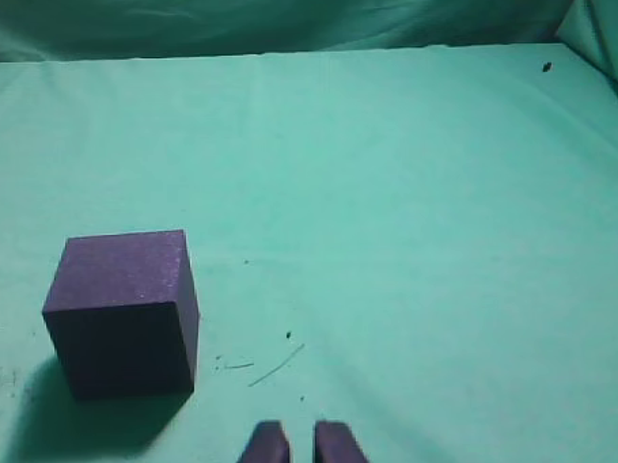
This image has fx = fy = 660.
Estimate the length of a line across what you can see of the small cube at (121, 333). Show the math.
Real span ≈ 7.6 cm
Endpoints: (115, 234), (126, 396)
Apparent span = √((126 - 115)² + (396 - 234)²) = 162 px
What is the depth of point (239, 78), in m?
0.625
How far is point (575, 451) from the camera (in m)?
0.277
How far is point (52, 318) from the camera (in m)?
0.277
